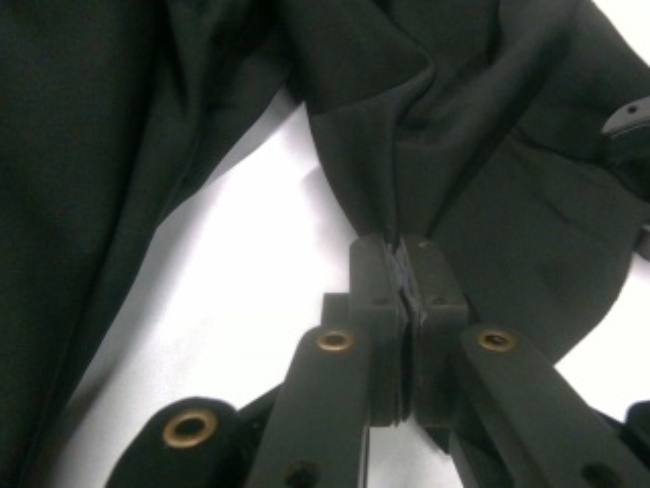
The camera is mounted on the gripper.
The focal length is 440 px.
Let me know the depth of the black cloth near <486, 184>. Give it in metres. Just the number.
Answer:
0.133
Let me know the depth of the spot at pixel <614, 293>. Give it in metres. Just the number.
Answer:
0.124
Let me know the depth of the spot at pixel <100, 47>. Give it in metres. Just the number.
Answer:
0.102
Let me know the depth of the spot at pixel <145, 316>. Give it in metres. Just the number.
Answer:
0.102
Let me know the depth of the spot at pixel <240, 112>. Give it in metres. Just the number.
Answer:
0.128
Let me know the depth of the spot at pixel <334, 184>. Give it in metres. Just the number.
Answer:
0.110
